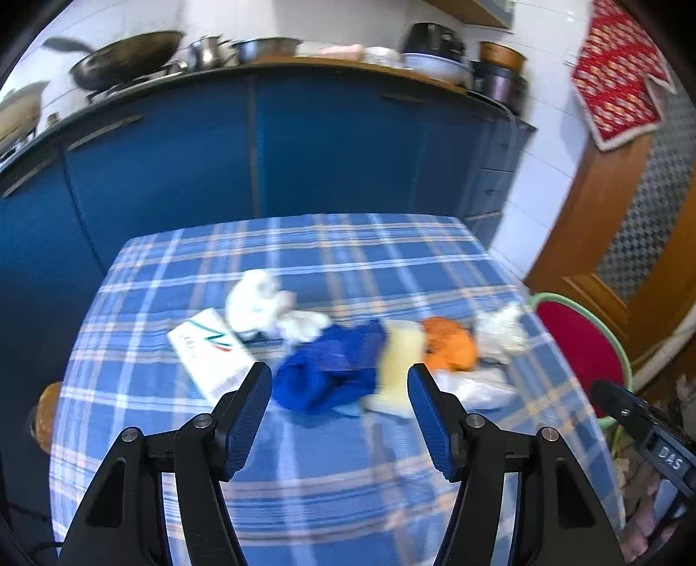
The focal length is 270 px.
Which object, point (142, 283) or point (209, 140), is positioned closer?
point (142, 283)

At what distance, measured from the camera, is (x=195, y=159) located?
0.395 metres

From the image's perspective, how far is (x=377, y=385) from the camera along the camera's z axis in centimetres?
16.5

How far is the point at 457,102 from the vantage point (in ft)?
1.927

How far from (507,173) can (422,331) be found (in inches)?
47.29

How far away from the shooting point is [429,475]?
0.157m

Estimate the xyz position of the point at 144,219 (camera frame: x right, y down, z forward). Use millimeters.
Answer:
(-387, -153, 404)

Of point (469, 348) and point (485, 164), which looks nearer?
point (469, 348)

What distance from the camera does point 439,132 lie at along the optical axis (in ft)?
2.109

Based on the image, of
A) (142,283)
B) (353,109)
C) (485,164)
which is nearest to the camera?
(142,283)

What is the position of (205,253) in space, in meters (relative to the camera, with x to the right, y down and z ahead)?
(-0.176, -0.058, 0.314)

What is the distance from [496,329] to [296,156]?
500 millimetres

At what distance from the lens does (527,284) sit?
3.853ft

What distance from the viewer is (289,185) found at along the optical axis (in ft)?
1.792

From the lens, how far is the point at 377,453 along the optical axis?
170mm

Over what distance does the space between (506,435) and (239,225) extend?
0.388m

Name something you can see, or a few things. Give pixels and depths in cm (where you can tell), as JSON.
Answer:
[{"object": "blue crumpled wad", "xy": [331, 370], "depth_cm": 16.5}, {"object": "blue plaid tablecloth", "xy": [305, 457], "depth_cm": 16.5}, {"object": "white carton", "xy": [213, 355], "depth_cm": 19.5}, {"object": "wok", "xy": [126, 57]}, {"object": "pale yellow roll", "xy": [400, 362], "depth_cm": 19.7}]

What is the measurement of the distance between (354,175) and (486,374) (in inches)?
22.37
